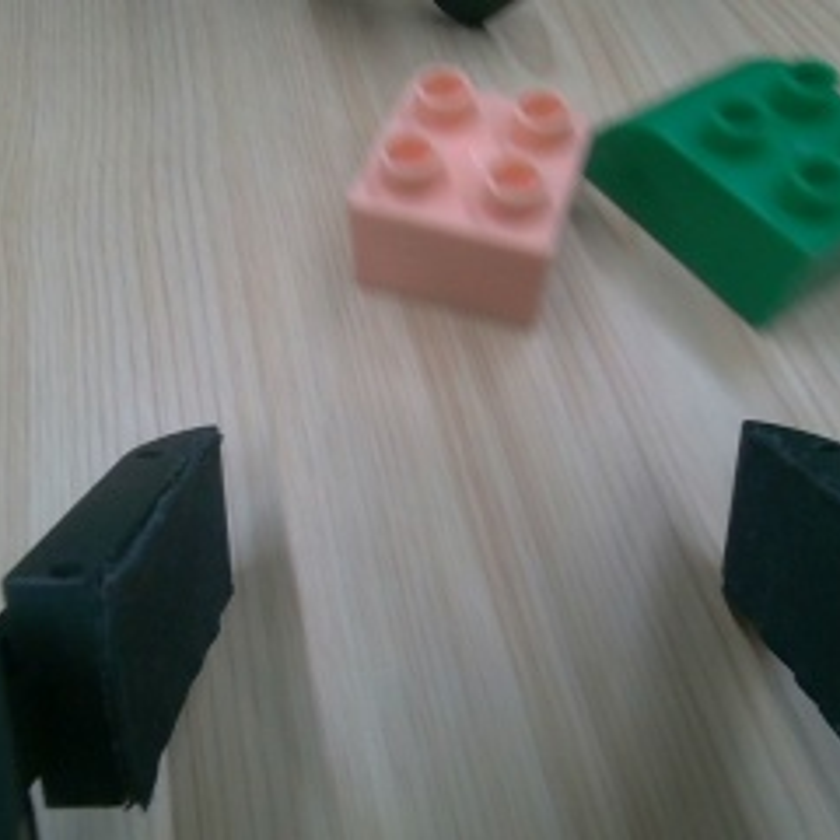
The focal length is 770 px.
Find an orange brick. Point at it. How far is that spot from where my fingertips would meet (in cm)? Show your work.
Where the fingertips would meet: at (475, 465), depth ~ 11.2 cm
Orange brick: at (460, 194), depth ~ 11.3 cm
Ahead = object depth - fingertip depth = 11.3 - 11.2 = 0.1 cm
Right of the fingertips ~ -0.2 cm
Down from the fingertips ~ -4.0 cm
Straight-line distance = sqrt(ahead**2 + right**2 + down**2) = sqrt(0.1**2 + (-0.2)**2 + (-4.0)**2) = 4.0 cm
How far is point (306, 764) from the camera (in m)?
0.093
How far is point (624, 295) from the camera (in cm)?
12.9
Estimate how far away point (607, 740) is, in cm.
9.4
